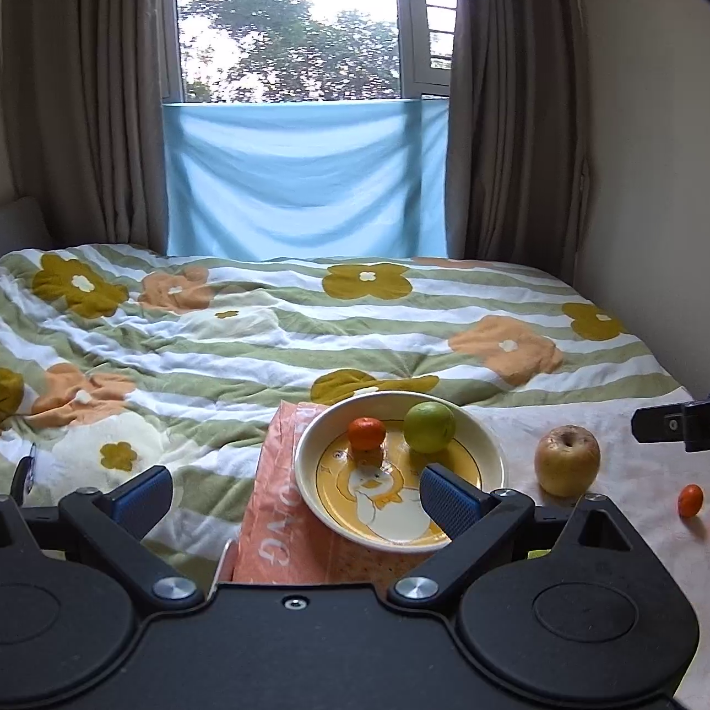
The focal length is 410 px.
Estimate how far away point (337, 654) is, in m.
0.048
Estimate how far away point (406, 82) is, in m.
1.257
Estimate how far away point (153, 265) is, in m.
1.400
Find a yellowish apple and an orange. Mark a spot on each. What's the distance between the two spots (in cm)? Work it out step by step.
Yellowish apple: pixel (568, 452), depth ≈ 32.4 cm
Orange: pixel (366, 432), depth ≈ 40.5 cm
Offset in the image plane ≈ 19.0 cm
Depth offset = 40.5 - 32.4 = 8.1 cm
Distance = sqrt(offset in the image plane^2 + depth offset^2) = sqrt(19.0^2 + 8.1^2) = 20.7 cm
